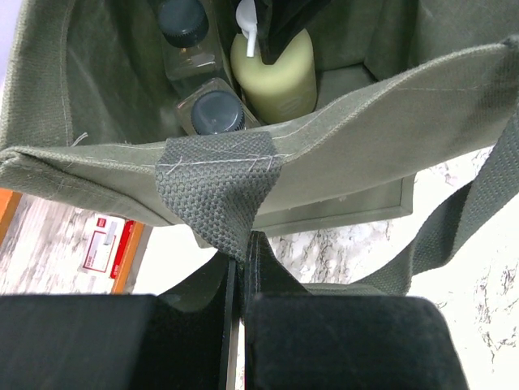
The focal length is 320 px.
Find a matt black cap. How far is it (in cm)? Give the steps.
Location: (182, 18)
Endpoints: (159, 23), (208, 23)
Apparent size = 208 - 159 = 49 px
Real size ~ 3.5 cm
Distance from the camera = focal length * real size / apparent size = 320 * 3.5 / 49 = 22.9 cm
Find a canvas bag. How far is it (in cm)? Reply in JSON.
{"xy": [431, 97], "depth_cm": 10.1}
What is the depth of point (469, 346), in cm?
33.3
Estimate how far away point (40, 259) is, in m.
0.380
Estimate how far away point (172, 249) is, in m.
0.373
